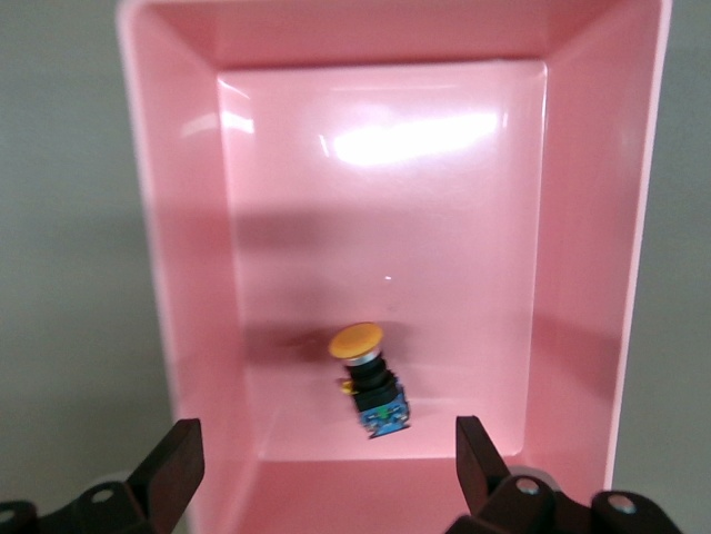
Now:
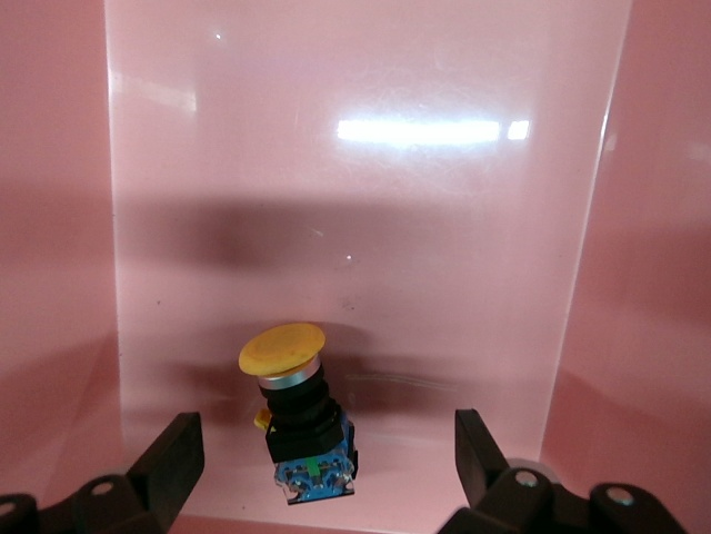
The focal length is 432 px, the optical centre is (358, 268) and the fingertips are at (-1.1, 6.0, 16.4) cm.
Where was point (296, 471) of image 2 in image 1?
[372, 416]
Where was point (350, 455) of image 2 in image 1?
[404, 403]
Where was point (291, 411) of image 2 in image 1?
[365, 378]
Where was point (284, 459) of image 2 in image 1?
[364, 409]
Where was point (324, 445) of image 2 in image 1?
[388, 398]
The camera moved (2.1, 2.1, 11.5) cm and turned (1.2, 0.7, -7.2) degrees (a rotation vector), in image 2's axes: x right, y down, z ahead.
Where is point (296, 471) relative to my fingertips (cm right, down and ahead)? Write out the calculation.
Same point in image 1: (372, 416)
Lens distortion: small
Without the rotation = (372, 416) rotated by (-1.2, -0.7, 7.2) degrees = (347, 426)
Disparity in x = 347 − 296 = 51 px
Pixels from centre = 347 − 358 = -11 px
Depth = (focal length × move right − pixels from centre × move ahead) ÷ disparity = (432 × 2.1 − (-11) × 11.5) ÷ 51 = (907.2 − (-126.5)) ÷ 51 = 1033.7 ÷ 51 = 20.3 cm
Right of the camera = (x − centre x) × depth ÷ focal length = (296 − 358) × 20.3 ÷ 432 = -2.9 cm
Down from the camera = (y − centre y) × depth ÷ focal length = (471 − 268) × 20.3 ÷ 432 = 9.5 cm
From the fingertips = (right, down, depth) − fingertips = (-2.9, 9.5, 20.3) − (-1.1, 6.0, 16.4) = (-1.8, 3.5, 3.9) cm
Would the fingertips close on that exact spot? no
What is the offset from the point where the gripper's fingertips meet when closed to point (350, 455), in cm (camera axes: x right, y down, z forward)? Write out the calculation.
Same point in image 1: (404, 403)
Lens distortion: small
Without the rotation = (404, 403) rotated by (-1.2, -0.7, 7.2) degrees = (381, 417)
Disparity in y = 417 − 455 = -38 px
Pixels from centre = 417 − 268 = 149 px
Depth = (focal length × move down − pixels from centre × move ahead) ÷ disparity = (432 × 2.1 − 149 × 11.5) ÷ (-38) = (907.2 − 1713.5) ÷ (-38) = -806.3 ÷ (-38) = 21.2 cm
Right of the camera = (x − centre x) × depth ÷ focal length = (350 − 358) × 21.2 ÷ 432 = -0.4 cm
Down from the camera = (y − centre y) × depth ÷ focal length = (455 − 268) × 21.2 ÷ 432 = 9.2 cm
From the fingertips = (right, down, depth) − fingertips = (-0.4, 9.2, 21.2) − (-1.1, 6.0, 16.4) = (0.7, 3.2, 4.8) cm
Would the fingertips close on that exact spot? no
